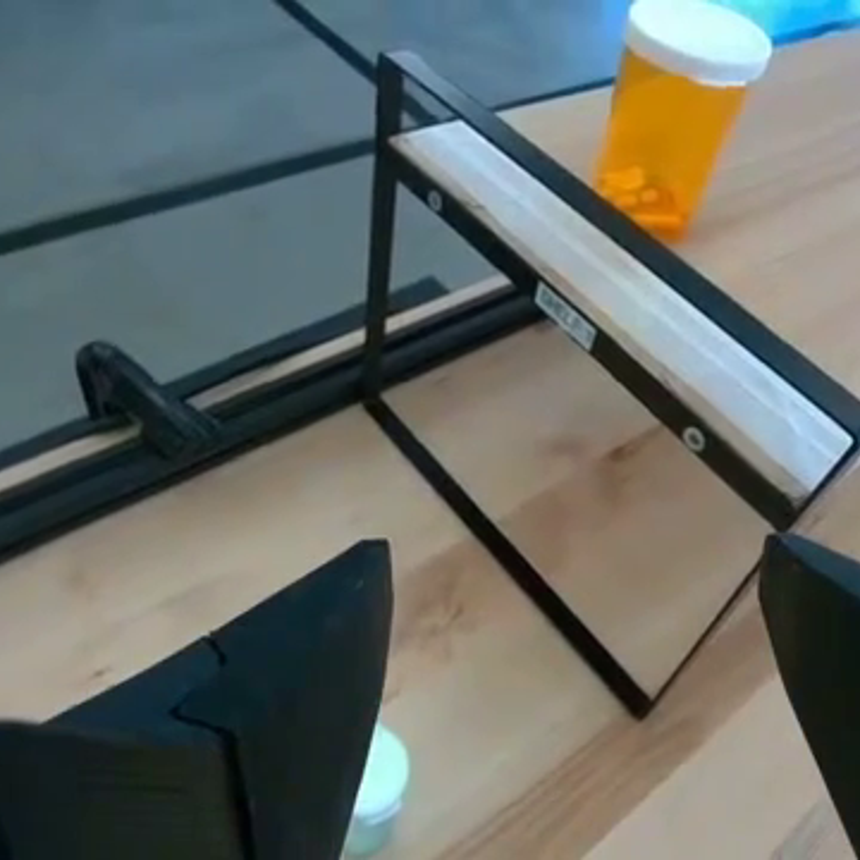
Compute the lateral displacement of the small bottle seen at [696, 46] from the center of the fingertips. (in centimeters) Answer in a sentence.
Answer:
To line the gripper up with the small bottle seen at [696, 46], it needs to move 4.5 cm right.
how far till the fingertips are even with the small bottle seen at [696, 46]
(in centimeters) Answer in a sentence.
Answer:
In the gripper's forward direction, the gap from the tips to the small bottle seen at [696, 46] measures 15.5 cm.
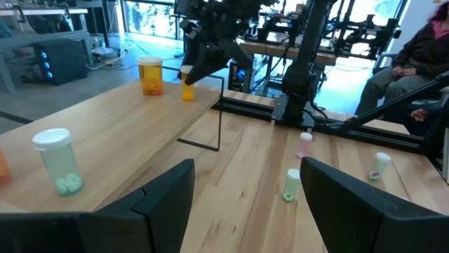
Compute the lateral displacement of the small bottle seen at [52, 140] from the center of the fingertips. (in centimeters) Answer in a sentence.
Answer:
To line the gripper up with the small bottle seen at [52, 140], it needs to move 16.3 cm left.
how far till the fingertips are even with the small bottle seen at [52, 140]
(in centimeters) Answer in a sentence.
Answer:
In the gripper's forward direction, the gap from the tips to the small bottle seen at [52, 140] measures 8.4 cm.
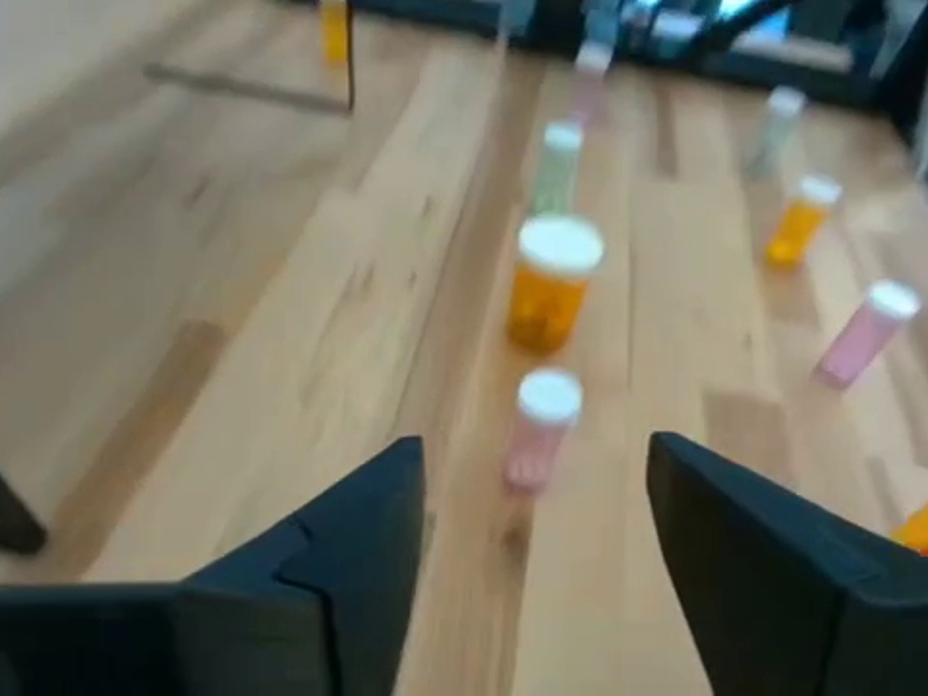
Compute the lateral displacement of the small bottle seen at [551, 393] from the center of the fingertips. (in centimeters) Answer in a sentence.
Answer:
To line the gripper up with the small bottle seen at [551, 393], it needs to move 2.0 cm right.
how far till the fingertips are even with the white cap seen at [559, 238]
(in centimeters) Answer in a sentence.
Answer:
In the gripper's forward direction, the gap from the tips to the white cap seen at [559, 238] measures 23.5 cm.
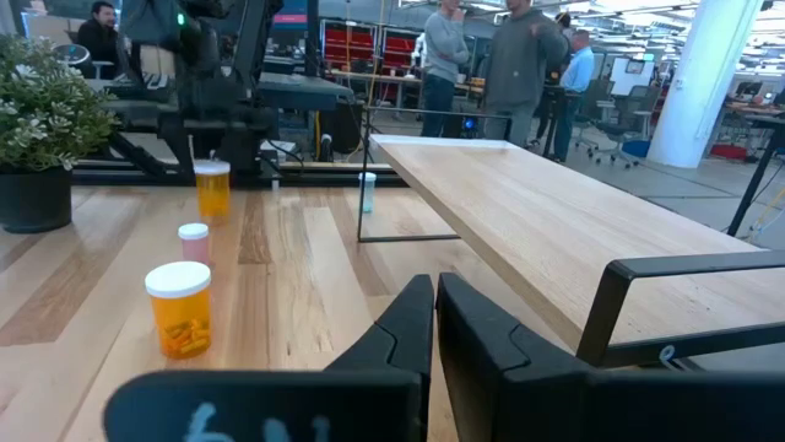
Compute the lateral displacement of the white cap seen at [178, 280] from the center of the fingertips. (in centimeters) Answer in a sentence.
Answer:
To line the gripper up with the white cap seen at [178, 280], it needs to move 17.5 cm left.
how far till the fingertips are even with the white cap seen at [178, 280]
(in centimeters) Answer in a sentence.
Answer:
In the gripper's forward direction, the gap from the tips to the white cap seen at [178, 280] measures 16.9 cm.
